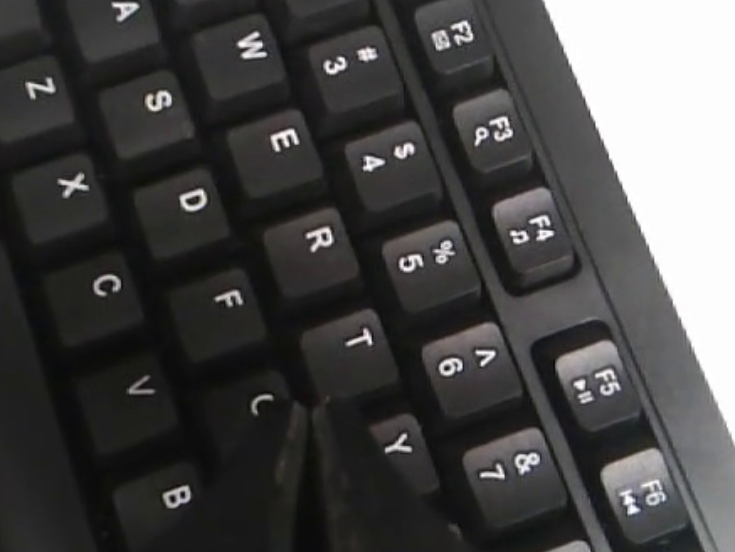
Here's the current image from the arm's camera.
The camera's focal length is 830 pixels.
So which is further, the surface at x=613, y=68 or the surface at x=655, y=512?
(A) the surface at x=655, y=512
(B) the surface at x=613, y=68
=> B
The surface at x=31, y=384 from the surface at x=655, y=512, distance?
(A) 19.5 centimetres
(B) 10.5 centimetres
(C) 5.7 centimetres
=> B
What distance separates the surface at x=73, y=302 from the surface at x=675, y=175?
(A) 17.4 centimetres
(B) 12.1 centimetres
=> B
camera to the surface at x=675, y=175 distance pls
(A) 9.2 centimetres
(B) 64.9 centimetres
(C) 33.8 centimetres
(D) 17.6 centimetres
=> D
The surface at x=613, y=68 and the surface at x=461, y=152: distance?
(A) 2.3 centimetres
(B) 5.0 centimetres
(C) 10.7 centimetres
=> B
